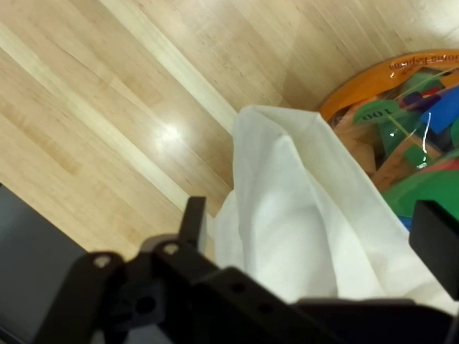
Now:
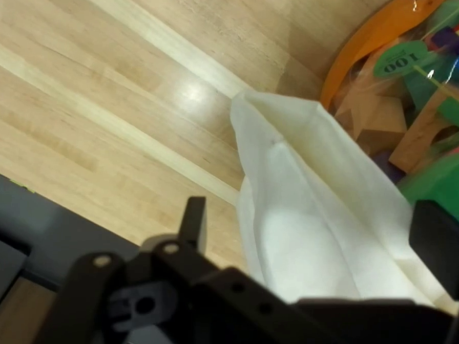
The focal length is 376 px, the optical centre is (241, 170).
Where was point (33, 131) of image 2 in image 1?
[24, 125]
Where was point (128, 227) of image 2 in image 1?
[94, 239]
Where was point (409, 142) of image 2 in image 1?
[377, 180]
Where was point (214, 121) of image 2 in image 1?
[203, 145]
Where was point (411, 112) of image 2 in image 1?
[381, 159]
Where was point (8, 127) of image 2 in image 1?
[1, 118]
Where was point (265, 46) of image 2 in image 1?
[262, 85]
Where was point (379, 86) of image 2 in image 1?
[357, 131]
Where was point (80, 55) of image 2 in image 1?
[93, 62]
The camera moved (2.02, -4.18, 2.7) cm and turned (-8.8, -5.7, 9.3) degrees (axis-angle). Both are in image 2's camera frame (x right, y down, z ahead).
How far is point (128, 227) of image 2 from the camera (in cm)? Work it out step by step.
Match in image 1: (94, 239)
Lens distortion: small
Corrected for the turn = (94, 239) rotated by (8.8, 5.7, -9.3) degrees = (146, 198)
Disparity in y = 198 − 227 = -29 px
Pixels from centre = 198 − 170 = 28 px
Depth = (focal length × move down − pixels from centre × move ahead) ÷ disparity = (376 × (-4.18) − 28 × 2.7) ÷ (-29) = (-1571.68 − 75.6) ÷ (-29) = -1647.28 ÷ (-29) = 56.8 cm
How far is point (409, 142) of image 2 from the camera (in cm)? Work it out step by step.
Match in image 1: (377, 180)
Lens distortion: small
Corrected for the turn = (377, 180) rotated by (8.8, 5.7, -9.3) degrees = (418, 95)
Disparity in y = 95 − 142 = -47 px
Pixels from centre = 95 − 170 = -75 px
Depth = (focal length × move down − pixels from centre × move ahead) ÷ disparity = (376 × (-4.18) − (-75) × 2.7) ÷ (-47) = (-1571.68 − (-202.5)) ÷ (-47) = -1369.18 ÷ (-47) = 29.1 cm
